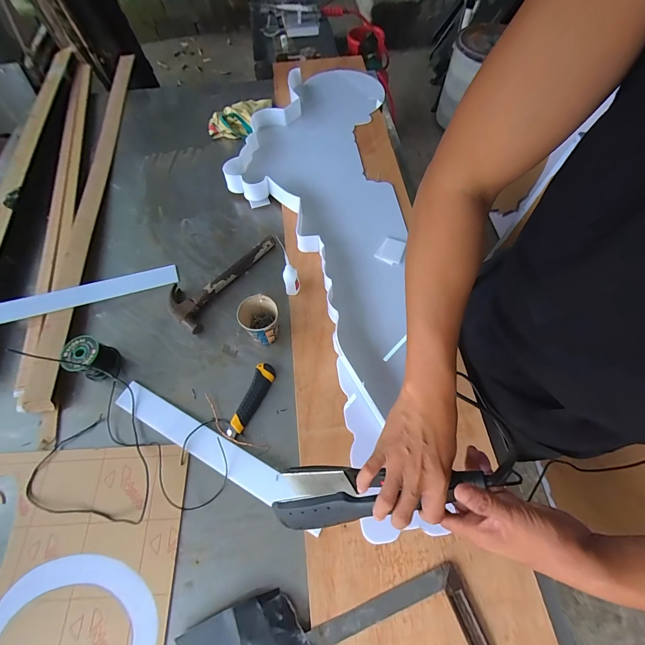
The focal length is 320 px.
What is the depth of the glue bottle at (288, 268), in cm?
66.0
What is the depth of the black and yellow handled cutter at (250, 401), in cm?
61.3
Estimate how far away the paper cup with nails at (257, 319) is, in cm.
65.1
